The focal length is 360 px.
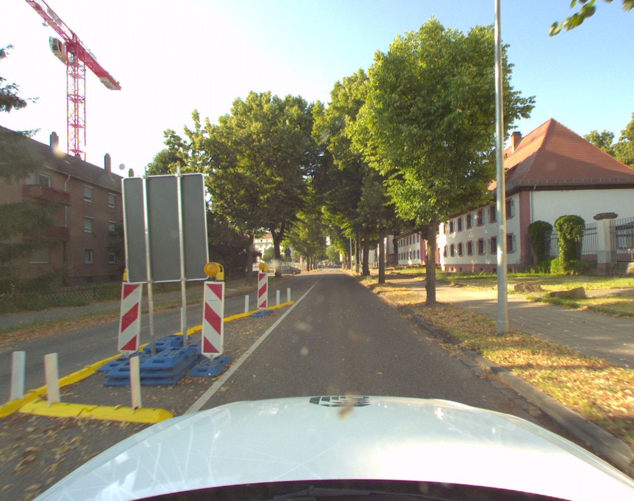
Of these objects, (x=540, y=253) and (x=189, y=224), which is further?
(x=540, y=253)

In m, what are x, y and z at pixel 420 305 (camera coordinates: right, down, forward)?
(3.31, 1.71, 11.31)

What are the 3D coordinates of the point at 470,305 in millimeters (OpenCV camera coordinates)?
(4685, 1632, 10750)

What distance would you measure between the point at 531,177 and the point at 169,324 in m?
29.6

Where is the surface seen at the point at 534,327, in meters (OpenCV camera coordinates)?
(4.42, 1.54, 7.14)

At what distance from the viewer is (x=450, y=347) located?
6.32m

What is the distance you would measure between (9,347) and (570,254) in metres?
27.2

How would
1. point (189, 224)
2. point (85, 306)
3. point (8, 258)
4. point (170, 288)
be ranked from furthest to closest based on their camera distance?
point (170, 288)
point (8, 258)
point (85, 306)
point (189, 224)

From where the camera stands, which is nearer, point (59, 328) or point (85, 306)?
point (59, 328)

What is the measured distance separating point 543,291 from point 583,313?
5.55 m

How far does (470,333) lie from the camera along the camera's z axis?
6.91 m

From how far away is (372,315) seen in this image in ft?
34.5

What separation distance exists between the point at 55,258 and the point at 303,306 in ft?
85.9

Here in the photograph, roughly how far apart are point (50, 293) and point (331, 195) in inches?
932

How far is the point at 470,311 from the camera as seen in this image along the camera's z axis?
371 inches

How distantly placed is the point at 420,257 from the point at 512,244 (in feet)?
108

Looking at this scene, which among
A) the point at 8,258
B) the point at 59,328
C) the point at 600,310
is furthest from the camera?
the point at 8,258

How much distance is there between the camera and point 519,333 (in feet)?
21.7

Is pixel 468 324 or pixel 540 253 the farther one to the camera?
pixel 540 253

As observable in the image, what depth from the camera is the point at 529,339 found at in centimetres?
614

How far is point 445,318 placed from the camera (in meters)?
8.90

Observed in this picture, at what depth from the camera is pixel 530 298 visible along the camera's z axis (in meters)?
11.4

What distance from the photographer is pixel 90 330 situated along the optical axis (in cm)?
929
